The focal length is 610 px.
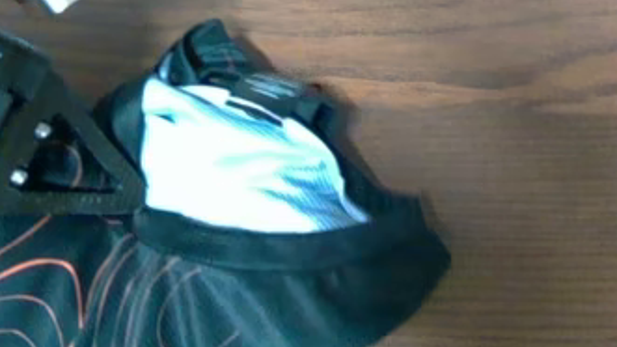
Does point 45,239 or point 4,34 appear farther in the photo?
point 45,239

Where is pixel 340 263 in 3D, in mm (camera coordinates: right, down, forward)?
(14, 40, 265)

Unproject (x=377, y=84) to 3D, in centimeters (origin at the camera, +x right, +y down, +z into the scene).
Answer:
(3.6, -4.6, 32.0)

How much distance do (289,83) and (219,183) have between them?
0.060m

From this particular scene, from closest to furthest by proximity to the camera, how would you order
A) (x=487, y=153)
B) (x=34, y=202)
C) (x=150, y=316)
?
(x=34, y=202)
(x=150, y=316)
(x=487, y=153)

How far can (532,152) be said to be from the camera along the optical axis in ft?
0.977

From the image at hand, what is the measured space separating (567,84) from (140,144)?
214mm

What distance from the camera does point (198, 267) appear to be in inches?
10.63

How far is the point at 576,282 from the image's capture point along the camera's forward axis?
27.1 centimetres

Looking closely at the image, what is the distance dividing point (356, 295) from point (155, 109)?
0.405ft

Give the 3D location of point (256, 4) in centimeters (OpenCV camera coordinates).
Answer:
(-3.0, -9.6, 34.7)

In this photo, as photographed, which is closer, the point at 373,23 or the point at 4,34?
the point at 4,34

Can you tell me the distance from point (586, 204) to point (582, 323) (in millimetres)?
57

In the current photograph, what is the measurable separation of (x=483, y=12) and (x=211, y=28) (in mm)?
148

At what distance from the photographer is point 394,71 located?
12.69 inches

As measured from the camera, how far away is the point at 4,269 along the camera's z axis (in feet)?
0.927

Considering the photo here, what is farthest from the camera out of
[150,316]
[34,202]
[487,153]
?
[487,153]

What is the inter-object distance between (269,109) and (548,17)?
0.538 ft

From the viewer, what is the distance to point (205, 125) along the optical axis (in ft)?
0.903

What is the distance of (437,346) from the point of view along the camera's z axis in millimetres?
264

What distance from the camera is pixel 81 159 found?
10.57 inches

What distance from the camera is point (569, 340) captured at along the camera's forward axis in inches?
10.26

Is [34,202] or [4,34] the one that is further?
[34,202]
